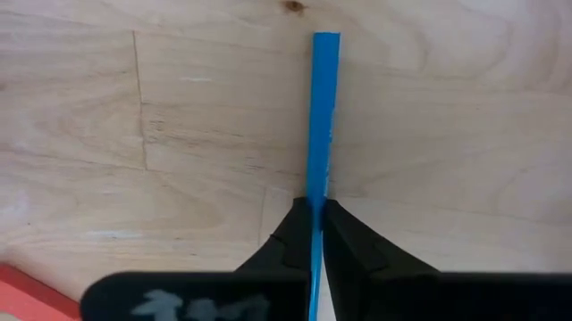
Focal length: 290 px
- Alignment to the blue pen @ (321, 116), two components please: lateral and vertical. Give it in centimetres.
= 0.0 right, 3.7 up
- Give me the range from the camera to the blue pen @ (321, 116). Give it in centimetres. Digits only.
= 9.1
